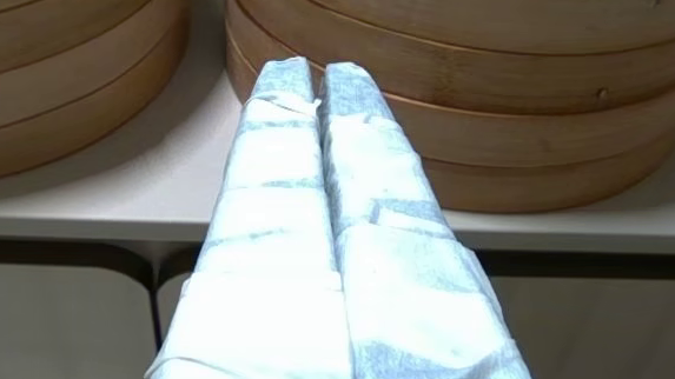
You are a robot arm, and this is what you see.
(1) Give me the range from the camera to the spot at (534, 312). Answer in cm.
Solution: About 42.2 centimetres.
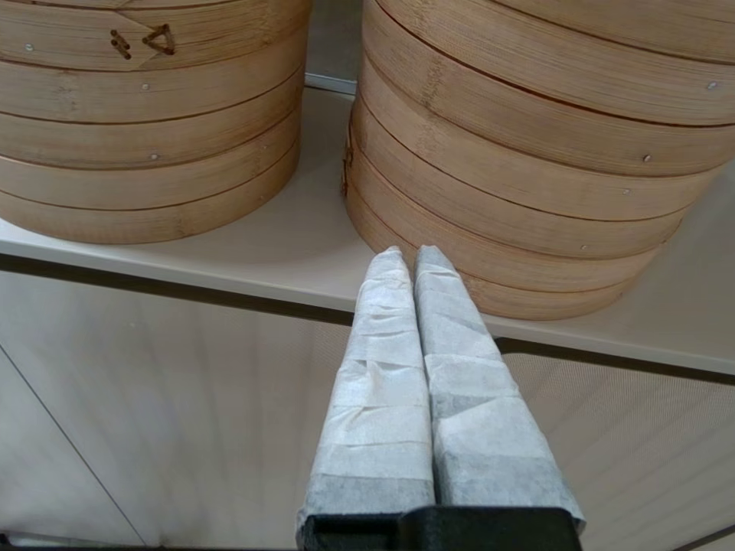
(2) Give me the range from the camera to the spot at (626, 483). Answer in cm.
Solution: About 57.8 centimetres.
